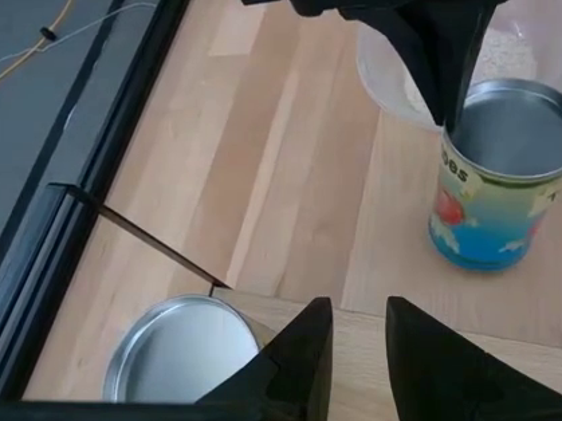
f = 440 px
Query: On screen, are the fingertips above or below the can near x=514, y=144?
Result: below
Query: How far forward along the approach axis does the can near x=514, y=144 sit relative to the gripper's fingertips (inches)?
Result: 4.9
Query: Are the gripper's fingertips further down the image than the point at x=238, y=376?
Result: no
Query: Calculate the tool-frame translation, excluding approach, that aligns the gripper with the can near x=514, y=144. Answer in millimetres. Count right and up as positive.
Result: (+89, +25)
